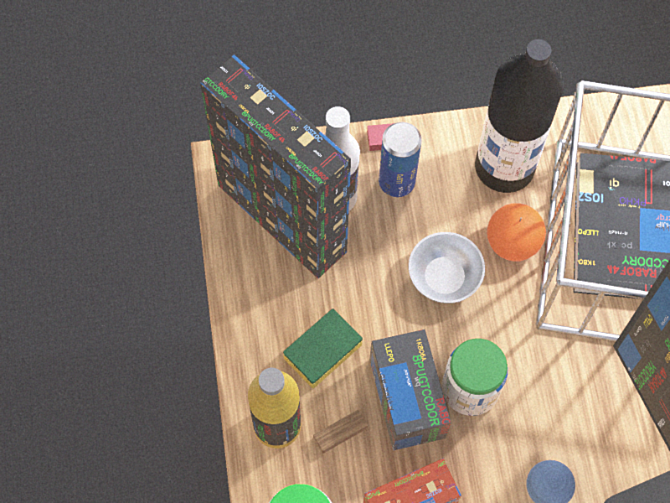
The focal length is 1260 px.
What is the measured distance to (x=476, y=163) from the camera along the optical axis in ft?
5.928

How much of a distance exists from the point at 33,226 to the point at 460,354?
1273 millimetres

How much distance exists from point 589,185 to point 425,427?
441 millimetres

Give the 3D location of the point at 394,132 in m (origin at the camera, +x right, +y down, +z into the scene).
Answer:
(0.080, -0.159, 1.688)

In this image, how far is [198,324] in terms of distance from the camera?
2.506 metres

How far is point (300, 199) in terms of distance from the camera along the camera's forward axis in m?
1.562

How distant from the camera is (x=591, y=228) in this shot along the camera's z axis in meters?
1.749

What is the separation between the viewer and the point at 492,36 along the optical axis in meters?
2.775

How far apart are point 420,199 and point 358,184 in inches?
3.61

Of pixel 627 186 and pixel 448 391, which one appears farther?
pixel 627 186

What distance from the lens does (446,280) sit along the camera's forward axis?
174.5 centimetres

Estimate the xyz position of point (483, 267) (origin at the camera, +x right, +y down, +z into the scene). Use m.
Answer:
(0.204, 0.021, 1.720)

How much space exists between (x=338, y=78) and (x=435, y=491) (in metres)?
1.345

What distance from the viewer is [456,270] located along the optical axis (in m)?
1.751

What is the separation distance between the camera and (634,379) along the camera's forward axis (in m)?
1.549

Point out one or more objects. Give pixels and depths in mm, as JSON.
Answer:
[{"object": "bowl", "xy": [446, 267], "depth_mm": 1752}, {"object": "can", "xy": [399, 159], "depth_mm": 1686}]

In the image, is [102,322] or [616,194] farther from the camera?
[102,322]
